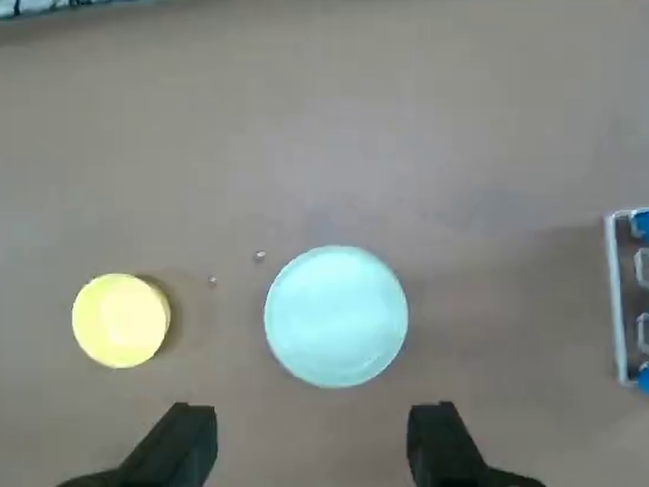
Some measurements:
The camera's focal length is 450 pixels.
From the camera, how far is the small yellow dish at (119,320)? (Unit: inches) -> approximately 23.6 inches
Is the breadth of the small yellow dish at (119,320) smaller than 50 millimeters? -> no
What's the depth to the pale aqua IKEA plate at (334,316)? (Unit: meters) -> approximately 0.598 meters
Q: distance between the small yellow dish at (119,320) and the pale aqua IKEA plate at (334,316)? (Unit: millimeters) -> approximately 288 millimeters
